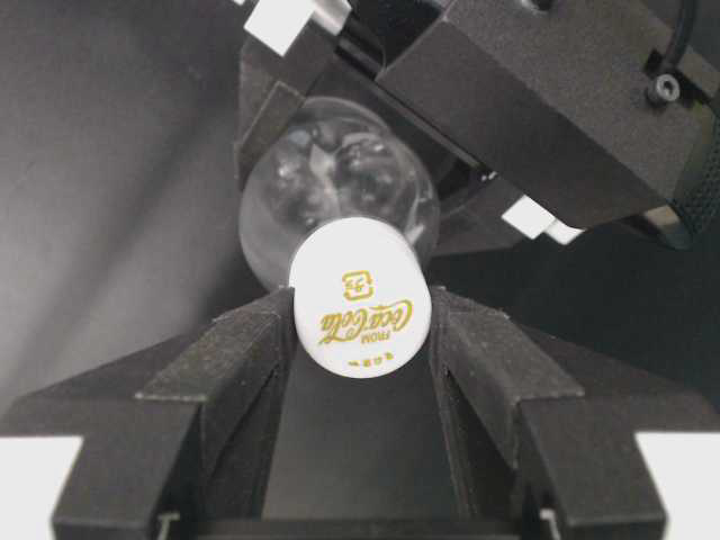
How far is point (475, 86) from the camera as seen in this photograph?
14.2 centimetres

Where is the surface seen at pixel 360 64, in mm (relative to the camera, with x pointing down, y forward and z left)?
(-71, 242, -2)

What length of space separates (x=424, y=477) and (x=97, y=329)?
19.5 centimetres

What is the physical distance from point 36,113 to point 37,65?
2.1 cm

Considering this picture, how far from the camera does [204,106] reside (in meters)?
0.338

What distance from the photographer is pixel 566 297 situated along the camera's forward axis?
0.384m

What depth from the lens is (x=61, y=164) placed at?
0.341 meters

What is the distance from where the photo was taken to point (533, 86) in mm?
135

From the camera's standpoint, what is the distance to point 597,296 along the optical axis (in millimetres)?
385

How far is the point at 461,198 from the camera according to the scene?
262 mm

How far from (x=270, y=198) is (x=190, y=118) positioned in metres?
0.136

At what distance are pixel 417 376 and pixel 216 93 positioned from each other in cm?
17.7

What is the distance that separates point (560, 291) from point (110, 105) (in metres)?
0.240

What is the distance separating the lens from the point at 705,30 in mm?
345

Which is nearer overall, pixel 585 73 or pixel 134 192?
pixel 585 73

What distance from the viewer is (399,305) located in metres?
0.171

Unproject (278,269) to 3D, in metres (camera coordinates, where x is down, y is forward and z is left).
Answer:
(-0.003, 0.223, 0.024)

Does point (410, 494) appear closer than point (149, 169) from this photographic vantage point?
No

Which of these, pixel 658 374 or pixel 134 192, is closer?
pixel 134 192

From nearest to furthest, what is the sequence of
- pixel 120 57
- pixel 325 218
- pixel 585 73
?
1. pixel 585 73
2. pixel 325 218
3. pixel 120 57

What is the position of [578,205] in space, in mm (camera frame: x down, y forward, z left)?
(-17, 162, -49)

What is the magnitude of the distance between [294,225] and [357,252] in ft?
0.166

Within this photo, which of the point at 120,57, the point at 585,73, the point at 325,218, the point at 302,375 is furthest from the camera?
the point at 302,375
